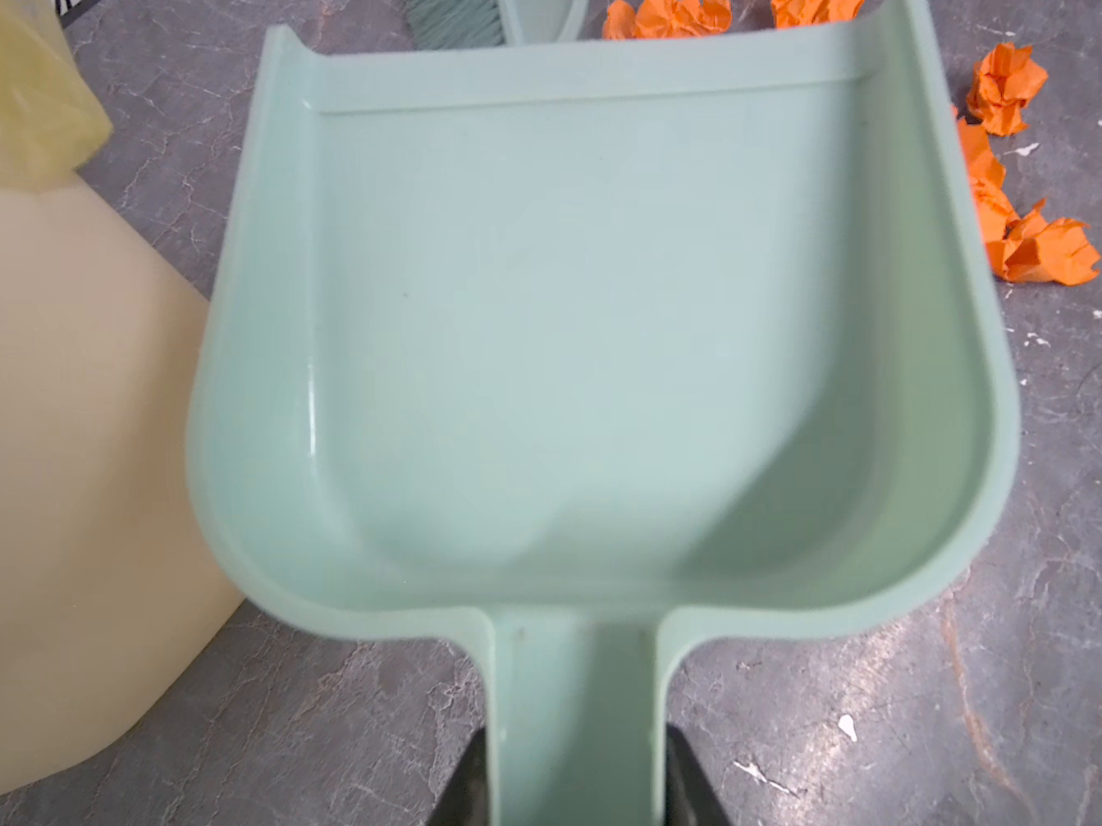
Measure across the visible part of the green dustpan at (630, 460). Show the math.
Actual size ≈ 13.3 cm
Edge pixels: (191, 495), (1019, 430)
Apparent size = sqrt((1019 - 191)^2 + (495 - 430)^2) = 831 px
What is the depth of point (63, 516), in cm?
13.2
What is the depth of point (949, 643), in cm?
25.6
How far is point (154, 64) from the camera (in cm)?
33.1
